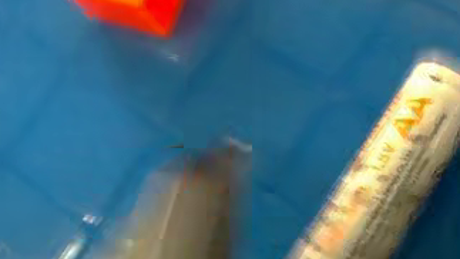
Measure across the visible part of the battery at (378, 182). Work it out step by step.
Real span ~ 1.6 cm
Edges: (349, 165), (419, 207)
Span in the image = sqrt((419 - 349)**2 + (207 - 165)**2) = 82 px
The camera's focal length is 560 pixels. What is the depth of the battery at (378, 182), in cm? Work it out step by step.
Depth = focal length * real span / span in the image = 560 * 1.6 / 82 = 10.9 cm
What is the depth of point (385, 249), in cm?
10.7
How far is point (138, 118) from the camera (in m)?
0.13
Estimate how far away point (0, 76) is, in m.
0.14
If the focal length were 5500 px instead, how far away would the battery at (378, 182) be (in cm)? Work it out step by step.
Depth = focal length * real span / span in the image = 5500 * 1.6 / 82 = 107.3 cm
